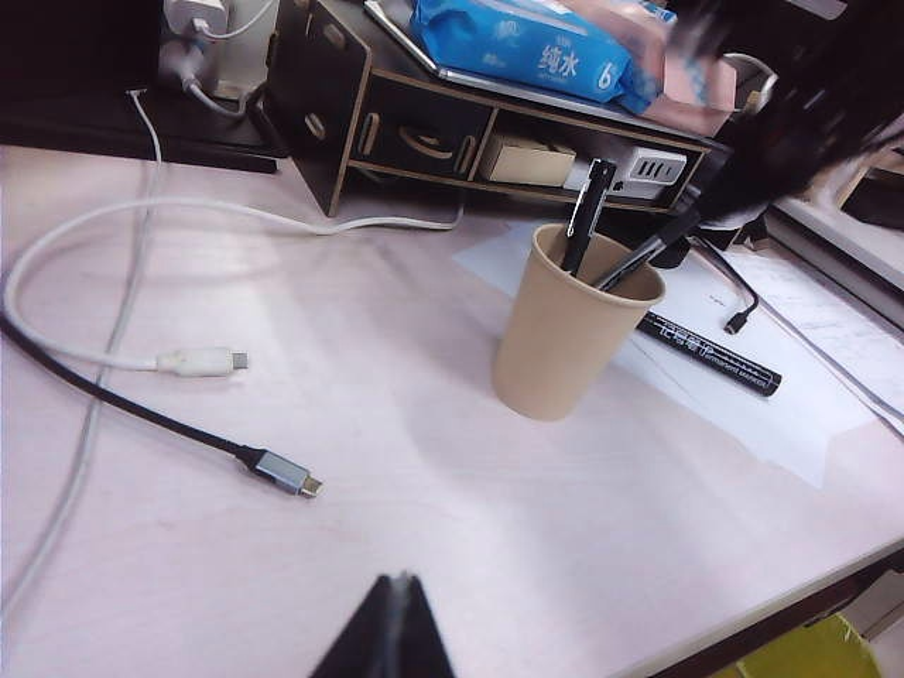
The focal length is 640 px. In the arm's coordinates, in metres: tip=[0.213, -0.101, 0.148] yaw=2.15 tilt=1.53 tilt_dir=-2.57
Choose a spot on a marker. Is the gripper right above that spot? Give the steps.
Marker: pixel (752, 375)
Spot straight below the gripper: below the image
Offset right in the image ≈ 0.268 m
Offset up in the image ≈ 0.337 m
Image right, in the arm's axes = (cos(yaw), sin(yaw)) = (cos(2.15), sin(2.15)) = (-0.547, 0.837)
Image up, in the arm's axes = (-sin(yaw), cos(yaw)) = (-0.837, -0.547)
Move = offset right × image right + offset up × image up = 0.268 × (-0.547, 0.837) + 0.337 × (-0.837, -0.547) = (-0.429, 0.040) m
Target = tip + move = (0.213, -0.101) + (-0.429, 0.040) = (-0.216, -0.061) m
Length of the move = √((-0.429)² + 0.040²) = 0.431 m
Lined up (within 0.02 m)? 0.431 ≥ 0.02, so no
